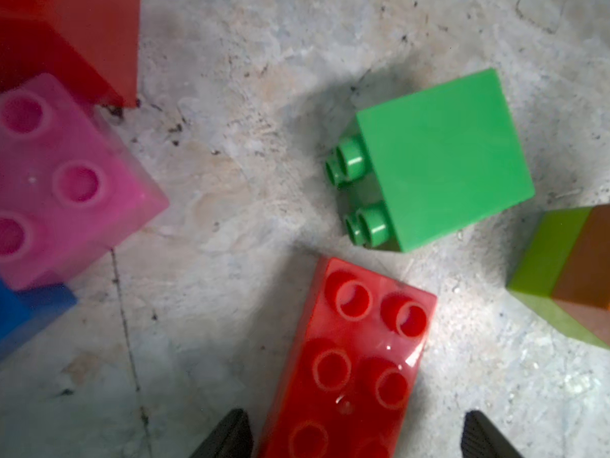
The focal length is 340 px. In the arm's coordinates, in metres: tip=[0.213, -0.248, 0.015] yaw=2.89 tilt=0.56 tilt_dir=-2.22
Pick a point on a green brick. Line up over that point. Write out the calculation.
Green brick: at (425, 166)
Spot straight below the gripper: (357, 420)
Error right in the picture ≈ 0.012 m
Error up in the picture ≈ 0.062 m
Picture right, in the arm's axes = (cos(yaw), sin(yaw)) = (cos(2.89), sin(2.89)) = (-0.969, 0.249)
Picture up, in the arm's axes = (-sin(yaw), cos(yaw)) = (-0.249, -0.969)
Move = error right × picture right + error up × picture up = 0.012 × (-0.969, 0.249) + 0.062 × (-0.249, -0.969) = (-0.027, -0.057) m
Goal = tip + move = (0.213, -0.248) + (-0.027, -0.057) = (0.186, -0.305) m
Distance to move = √((-0.027)² + (-0.057)²) = 0.063 m
Lined up before the move (within 0.02 m)? 0.063 ≥ 0.02, so no
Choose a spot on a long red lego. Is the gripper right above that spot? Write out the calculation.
Long red lego: at (354, 356)
Spot straight below the gripper: (357, 420)
Error right in the picture ≈ -0.002 m
Error up in the picture ≈ 0.019 m
Picture right, in the arm's axes = (cos(yaw), sin(yaw)) = (cos(2.89), sin(2.89)) = (-0.969, 0.249)
Picture up, in the arm's axes = (-sin(yaw), cos(yaw)) = (-0.249, -0.969)
Move = error right × picture right + error up × picture up = -0.002 × (-0.969, 0.249) + 0.019 × (-0.249, -0.969) = (-0.003, -0.019) m
Goal = tip + move = (0.213, -0.248) + (-0.003, -0.019) = (0.210, -0.267) m
Distance to move = √((-0.003)² + (-0.019)²) = 0.019 m
Lined up (within 0.02 m)? 0.019 < 0.02, so yes
